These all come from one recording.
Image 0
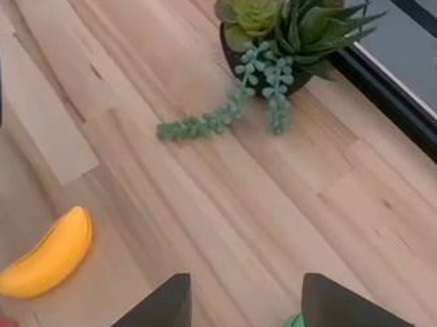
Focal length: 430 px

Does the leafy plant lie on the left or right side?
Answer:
Right.
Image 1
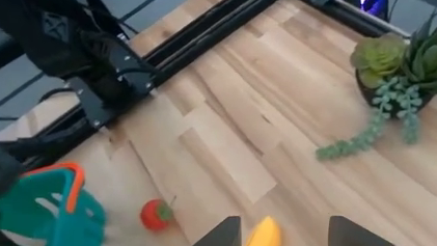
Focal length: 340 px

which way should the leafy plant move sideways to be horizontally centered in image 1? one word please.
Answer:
Left.
